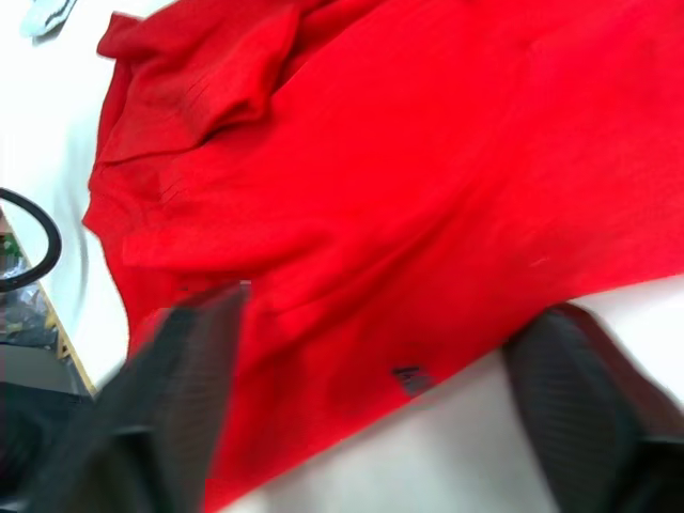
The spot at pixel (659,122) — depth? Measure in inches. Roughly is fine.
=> 3
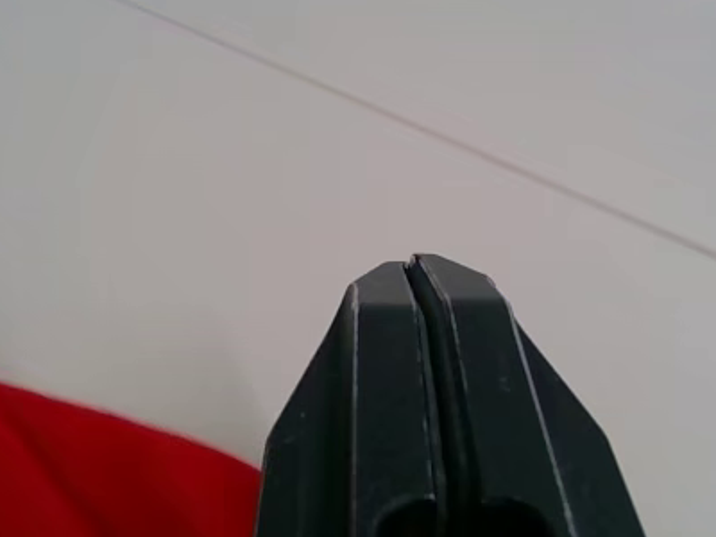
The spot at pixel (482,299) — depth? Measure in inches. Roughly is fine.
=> 3
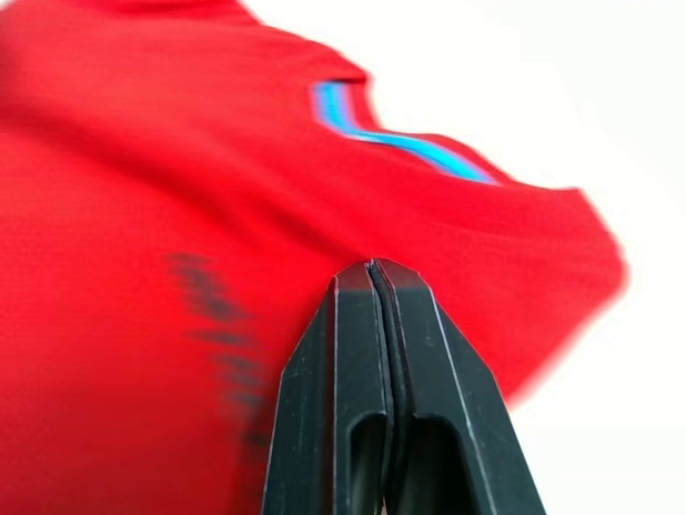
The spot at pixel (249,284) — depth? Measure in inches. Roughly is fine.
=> 4
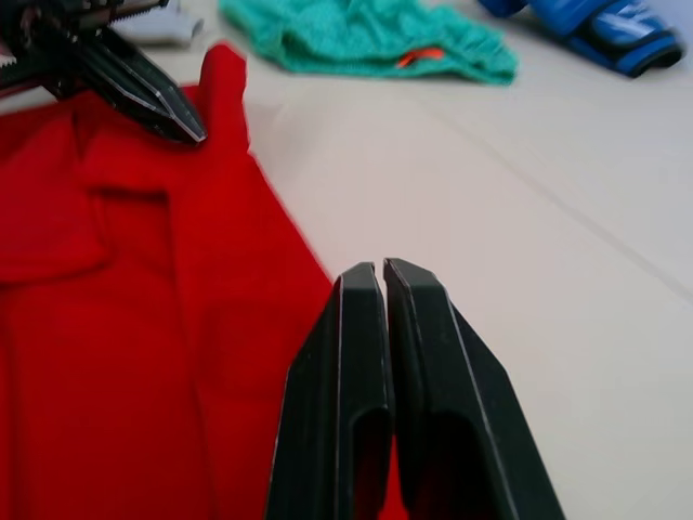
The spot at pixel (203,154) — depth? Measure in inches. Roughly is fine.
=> 8
